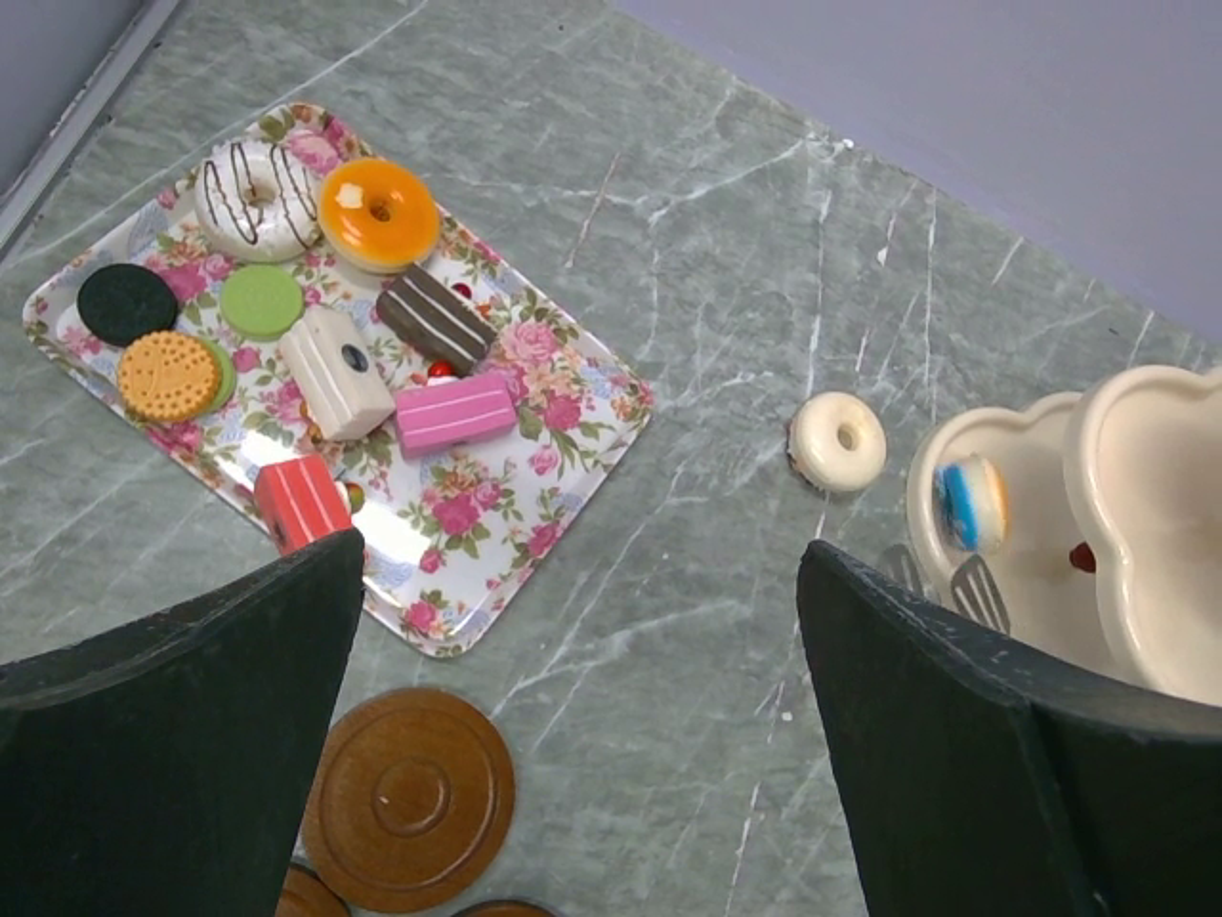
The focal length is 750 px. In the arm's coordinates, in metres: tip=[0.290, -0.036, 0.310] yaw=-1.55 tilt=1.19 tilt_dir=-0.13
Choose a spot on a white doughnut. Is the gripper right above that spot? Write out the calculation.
White doughnut: at (256, 191)
Where the gripper would land: (425, 632)
Error right in the image ≈ -0.114 m
Error up in the image ≈ 0.235 m
Image right, in the arm's axes = (cos(yaw), sin(yaw)) = (cos(-1.55), sin(-1.55)) = (0.021, -1.000)
Image up, in the arm's axes = (-sin(yaw), cos(yaw)) = (1.000, 0.021)
Move = error right × image right + error up × image up = -0.114 × (0.021, -1.000) + 0.235 × (1.000, 0.021) = (0.233, 0.119) m
Goal = tip + move = (0.290, -0.036) + (0.233, 0.119) = (0.523, 0.083) m
Length of the move = √(0.233² + 0.119²) = 0.262 m
Lined up (within 0.02 m)? 0.262 ≥ 0.02, so no
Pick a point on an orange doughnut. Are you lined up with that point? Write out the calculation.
Orange doughnut: at (379, 218)
Where the gripper would land: (425, 632)
Error right in the image ≈ -0.048 m
Error up in the image ≈ 0.232 m
Image right, in the arm's axes = (cos(yaw), sin(yaw)) = (cos(-1.55), sin(-1.55)) = (0.021, -1.000)
Image up, in the arm's axes = (-sin(yaw), cos(yaw)) = (1.000, 0.021)
Move = error right × image right + error up × image up = -0.048 × (0.021, -1.000) + 0.232 × (1.000, 0.021) = (0.231, 0.053) m
Goal = tip + move = (0.290, -0.036) + (0.231, 0.053) = (0.521, 0.017) m
Length of the move = √(0.231² + 0.053²) = 0.237 m
Lined up (within 0.02 m)? 0.237 ≥ 0.02, so no
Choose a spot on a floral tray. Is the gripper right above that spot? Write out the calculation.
Floral tray: at (461, 524)
Where the gripper would land: (425, 632)
Error right in the image ≈ 0.015 m
Error up in the image ≈ 0.062 m
Image right, in the arm's axes = (cos(yaw), sin(yaw)) = (cos(-1.55), sin(-1.55)) = (0.021, -1.000)
Image up, in the arm's axes = (-sin(yaw), cos(yaw)) = (1.000, 0.021)
Move = error right × image right + error up × image up = 0.015 × (0.021, -1.000) + 0.062 × (1.000, 0.021) = (0.062, -0.014) m
Goal = tip + move = (0.290, -0.036) + (0.062, -0.014) = (0.352, -0.050) m
Length of the move = √(0.062² + (-0.014)²) = 0.064 m
Lined up (within 0.02 m)? 0.064 ≥ 0.02, so no
